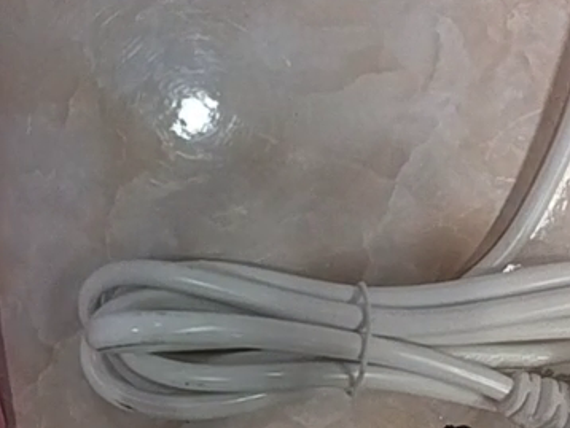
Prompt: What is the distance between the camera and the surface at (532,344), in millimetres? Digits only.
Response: 148

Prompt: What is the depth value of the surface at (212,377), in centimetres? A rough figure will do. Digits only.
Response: 15

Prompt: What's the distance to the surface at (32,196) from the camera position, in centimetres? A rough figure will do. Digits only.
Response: 16

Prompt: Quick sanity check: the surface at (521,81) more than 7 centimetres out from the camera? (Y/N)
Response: Y.

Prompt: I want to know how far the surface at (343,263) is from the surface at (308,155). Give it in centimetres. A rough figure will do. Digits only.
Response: 3

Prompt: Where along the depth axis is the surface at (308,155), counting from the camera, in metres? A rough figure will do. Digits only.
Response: 0.16

